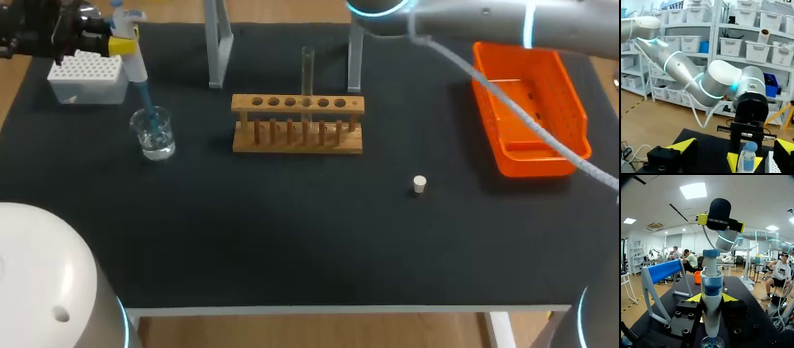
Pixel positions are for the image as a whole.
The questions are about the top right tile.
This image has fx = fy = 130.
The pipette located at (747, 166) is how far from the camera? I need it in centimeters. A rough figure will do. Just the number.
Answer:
15
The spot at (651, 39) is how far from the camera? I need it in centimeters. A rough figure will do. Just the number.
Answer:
48
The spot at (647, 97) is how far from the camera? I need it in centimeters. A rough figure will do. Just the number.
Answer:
245
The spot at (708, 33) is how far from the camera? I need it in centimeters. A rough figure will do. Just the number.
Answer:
200
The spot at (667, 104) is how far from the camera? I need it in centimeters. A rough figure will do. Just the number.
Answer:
229
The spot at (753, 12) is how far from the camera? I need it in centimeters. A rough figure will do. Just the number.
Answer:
133
